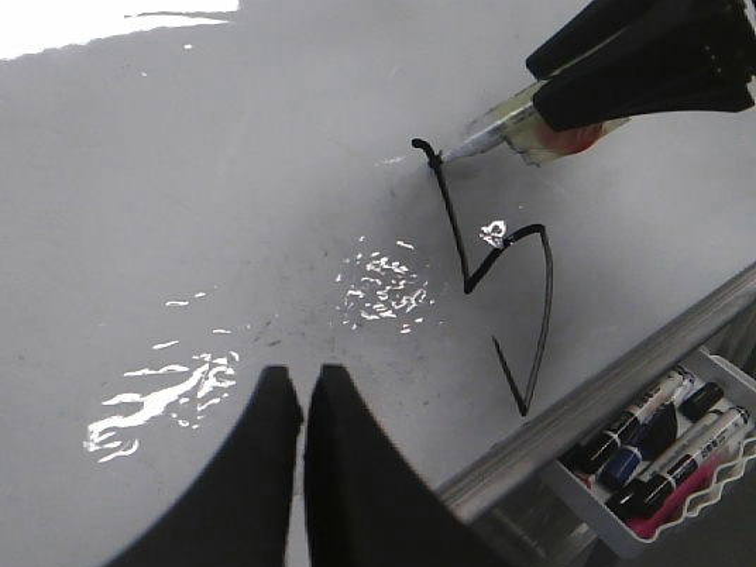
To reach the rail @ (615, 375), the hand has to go right.
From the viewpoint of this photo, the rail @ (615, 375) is 0.35 m away.
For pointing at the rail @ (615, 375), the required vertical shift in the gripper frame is down.
